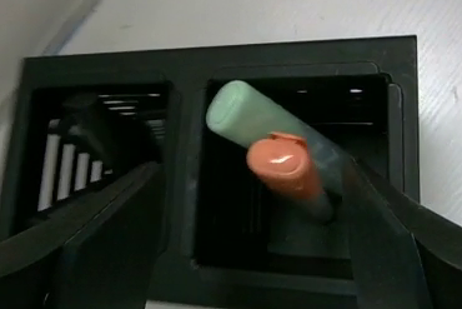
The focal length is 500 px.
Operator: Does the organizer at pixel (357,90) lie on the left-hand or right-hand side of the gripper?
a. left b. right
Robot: b
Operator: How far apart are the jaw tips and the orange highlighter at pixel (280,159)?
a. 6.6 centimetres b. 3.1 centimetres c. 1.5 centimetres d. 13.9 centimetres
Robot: b
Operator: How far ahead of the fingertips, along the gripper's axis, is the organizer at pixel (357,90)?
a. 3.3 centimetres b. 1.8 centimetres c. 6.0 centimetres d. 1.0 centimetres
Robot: c
